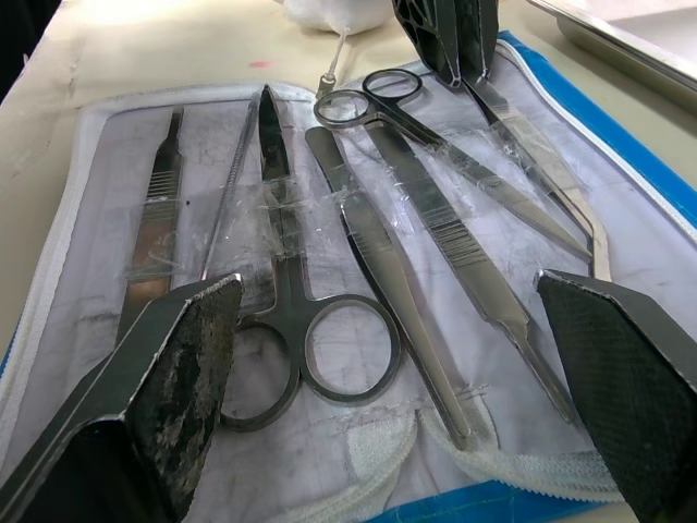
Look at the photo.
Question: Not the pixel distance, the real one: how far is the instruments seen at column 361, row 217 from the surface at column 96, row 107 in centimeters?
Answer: My estimate is 12.7cm.

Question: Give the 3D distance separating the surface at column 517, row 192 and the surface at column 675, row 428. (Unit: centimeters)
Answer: Somewhere around 8.0cm.

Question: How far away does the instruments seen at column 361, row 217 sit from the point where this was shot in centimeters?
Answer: Estimated at 12.3cm.

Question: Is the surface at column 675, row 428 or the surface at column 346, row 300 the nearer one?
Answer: The surface at column 675, row 428 is closer.

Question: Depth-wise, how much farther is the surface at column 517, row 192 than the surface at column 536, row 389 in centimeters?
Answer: It's 3.7cm farther away.

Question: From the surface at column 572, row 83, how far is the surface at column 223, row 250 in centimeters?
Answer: Roughly 15.6cm.

